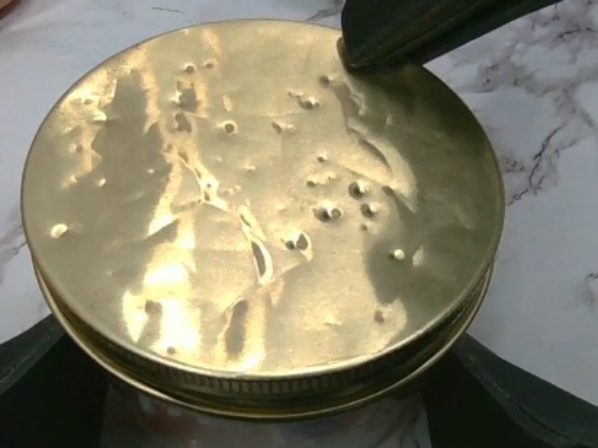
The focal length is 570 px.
pixel (450,248) depth (from camera) = 0.09m
3D distance between pixel (64,63) and the gold lid at (264,206) = 0.16m
pixel (64,63) observed depth = 0.22m
distance camera to the gold lid at (264,206) = 0.09m
measured depth of pixel (47,350) = 0.10m
distance from camera to pixel (346,441) = 0.11m
sensor-to-pixel (521,397) distance = 0.09m
pixel (521,397) → pixel (588,347) length = 0.08m
